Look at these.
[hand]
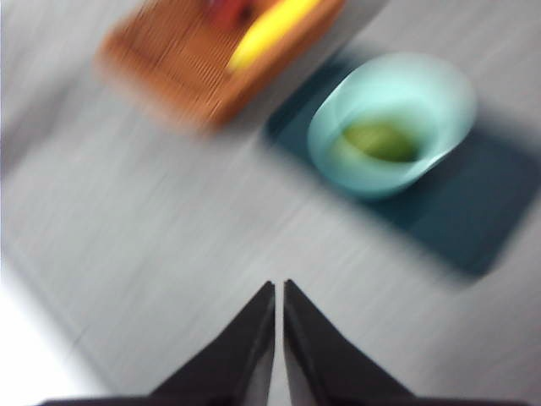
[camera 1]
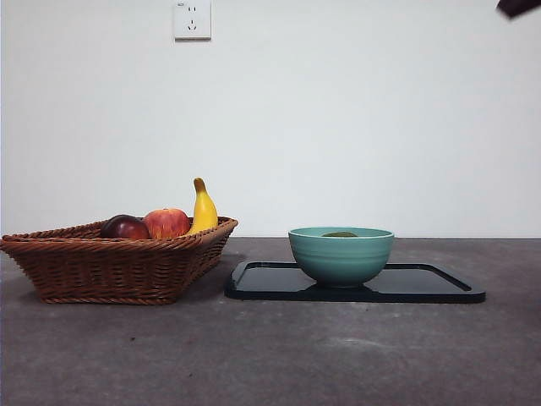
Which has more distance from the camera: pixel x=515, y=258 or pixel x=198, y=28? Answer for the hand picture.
pixel x=198, y=28
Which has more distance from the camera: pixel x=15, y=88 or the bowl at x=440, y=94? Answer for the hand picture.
pixel x=15, y=88
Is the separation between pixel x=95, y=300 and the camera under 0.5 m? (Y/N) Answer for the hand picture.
Y
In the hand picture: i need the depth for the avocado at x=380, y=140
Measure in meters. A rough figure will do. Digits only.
0.34
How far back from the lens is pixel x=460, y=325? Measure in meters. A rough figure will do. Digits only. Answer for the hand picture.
0.31
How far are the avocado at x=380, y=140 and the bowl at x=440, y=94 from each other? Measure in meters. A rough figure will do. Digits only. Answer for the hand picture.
0.07
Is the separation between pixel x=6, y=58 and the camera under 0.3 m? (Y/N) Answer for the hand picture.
N
